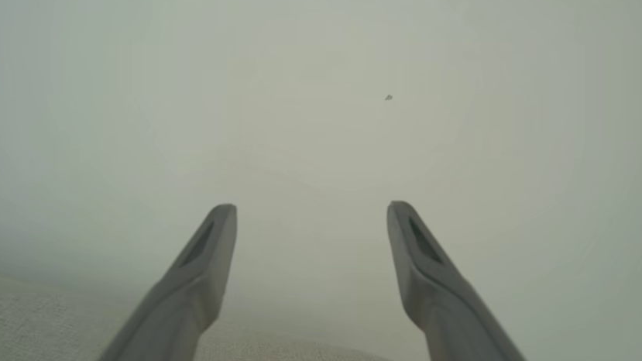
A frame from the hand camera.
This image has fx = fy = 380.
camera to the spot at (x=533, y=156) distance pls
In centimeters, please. 39.4 cm.
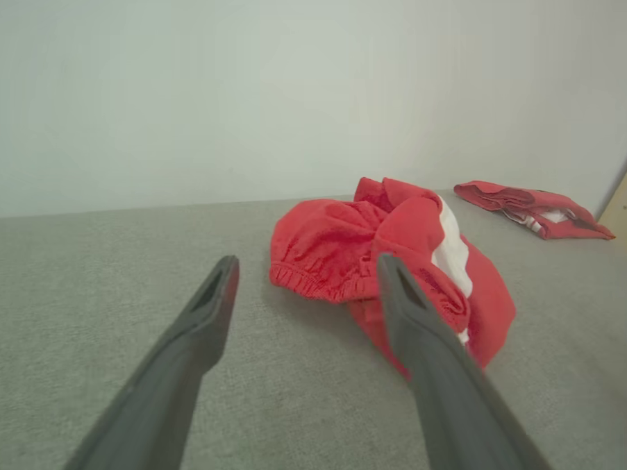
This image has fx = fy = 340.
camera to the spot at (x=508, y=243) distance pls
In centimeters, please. 44.9 cm.
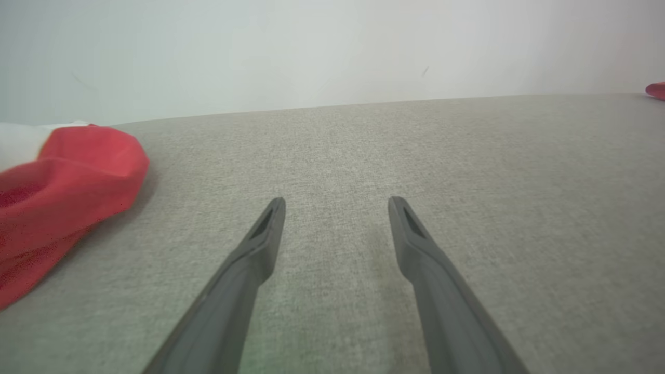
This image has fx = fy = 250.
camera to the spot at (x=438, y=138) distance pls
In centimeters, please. 20.3 cm.
